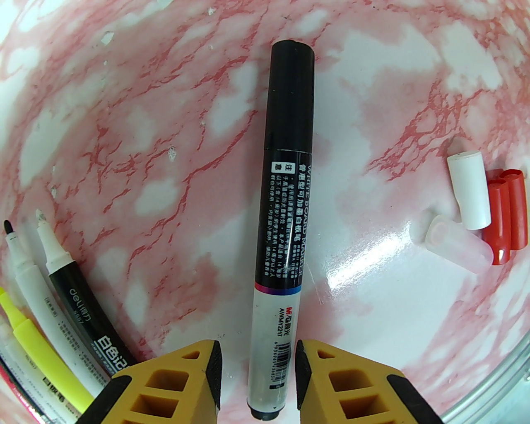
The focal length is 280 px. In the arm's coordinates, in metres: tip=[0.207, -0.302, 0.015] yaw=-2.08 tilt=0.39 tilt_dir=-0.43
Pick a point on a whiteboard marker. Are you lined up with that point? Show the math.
Whiteboard marker: at (280, 249)
Going straight down, the gripper lands at: (243, 328)
Offset right in the image ≈ 0.011 m
Offset up in the image ≈ 0.035 m
Image right, in the arm's axes = (cos(yaw), sin(yaw)) = (cos(-2.08), sin(-2.08)) = (-0.487, -0.873)
Image up, in the arm's axes = (-sin(yaw), cos(yaw)) = (0.873, -0.487)
Move = offset right × image right + offset up × image up = 0.011 × (-0.487, -0.873) + 0.035 × (0.873, -0.487) = (0.025, -0.027) m
Goal = tip + move = (0.207, -0.302) + (0.025, -0.027) = (0.232, -0.329) m
Length of the move = √(0.025² + (-0.027)²) = 0.037 m
Lined up (within 0.02 m)? 0.037 ≥ 0.02, so no
